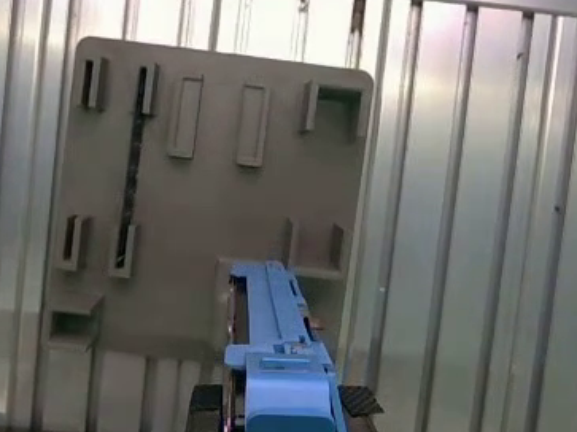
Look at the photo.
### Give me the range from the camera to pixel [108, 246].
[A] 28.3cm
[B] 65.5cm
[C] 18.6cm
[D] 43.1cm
[D]

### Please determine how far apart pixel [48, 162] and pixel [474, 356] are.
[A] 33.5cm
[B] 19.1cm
[A]

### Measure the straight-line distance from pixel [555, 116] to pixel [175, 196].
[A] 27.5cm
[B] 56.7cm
[A]

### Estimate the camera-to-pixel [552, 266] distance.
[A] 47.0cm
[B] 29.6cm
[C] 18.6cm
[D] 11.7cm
[A]

